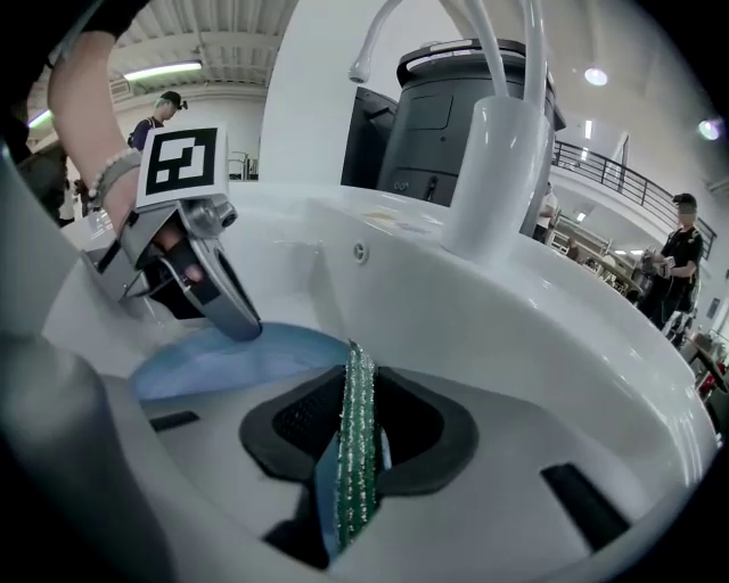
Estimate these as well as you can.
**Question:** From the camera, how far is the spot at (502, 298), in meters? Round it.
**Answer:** The spot at (502, 298) sits about 0.08 m away.

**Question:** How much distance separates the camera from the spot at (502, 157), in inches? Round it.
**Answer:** Estimated at 3 in.

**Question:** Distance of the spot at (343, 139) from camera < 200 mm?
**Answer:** no

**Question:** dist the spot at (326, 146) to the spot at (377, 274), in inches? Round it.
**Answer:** About 19 in apart.

